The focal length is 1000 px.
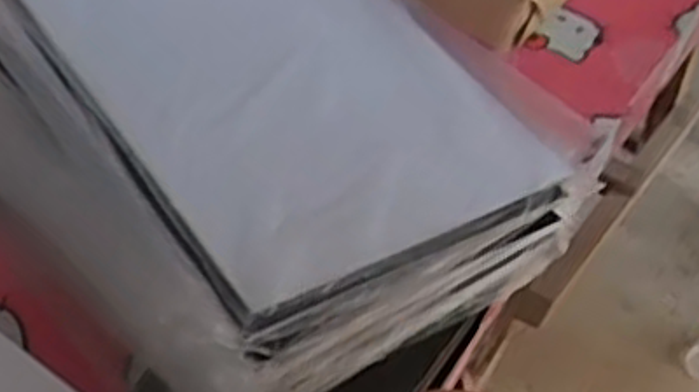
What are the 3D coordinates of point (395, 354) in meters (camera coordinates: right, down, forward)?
(0.030, 0.106, 0.671)

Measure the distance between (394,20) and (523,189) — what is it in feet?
0.58

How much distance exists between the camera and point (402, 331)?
0.67 metres

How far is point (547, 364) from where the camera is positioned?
1.82 meters

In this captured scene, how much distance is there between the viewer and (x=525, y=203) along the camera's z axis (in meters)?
0.69

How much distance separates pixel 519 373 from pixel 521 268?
110.4 cm

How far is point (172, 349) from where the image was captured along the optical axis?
59.9 centimetres

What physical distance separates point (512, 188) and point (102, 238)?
0.28 m

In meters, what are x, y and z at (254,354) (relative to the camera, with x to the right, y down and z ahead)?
(-0.056, 0.093, 0.579)

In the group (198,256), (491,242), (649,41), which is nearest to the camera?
(198,256)

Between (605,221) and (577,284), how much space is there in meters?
0.15

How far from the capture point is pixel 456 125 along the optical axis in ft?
2.41

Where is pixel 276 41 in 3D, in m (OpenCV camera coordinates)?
(-0.057, -0.119, 0.780)

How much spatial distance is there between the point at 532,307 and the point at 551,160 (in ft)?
2.83

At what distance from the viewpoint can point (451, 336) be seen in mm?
704

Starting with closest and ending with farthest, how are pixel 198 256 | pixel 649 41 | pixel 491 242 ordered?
pixel 198 256 < pixel 491 242 < pixel 649 41

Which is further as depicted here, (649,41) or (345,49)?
(649,41)

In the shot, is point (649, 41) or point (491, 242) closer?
point (491, 242)

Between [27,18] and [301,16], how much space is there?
0.701ft

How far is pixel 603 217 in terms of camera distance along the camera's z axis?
179.5 cm

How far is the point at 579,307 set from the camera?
6.133 ft

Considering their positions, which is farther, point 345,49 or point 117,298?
point 345,49

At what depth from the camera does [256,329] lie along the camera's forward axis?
0.58 m
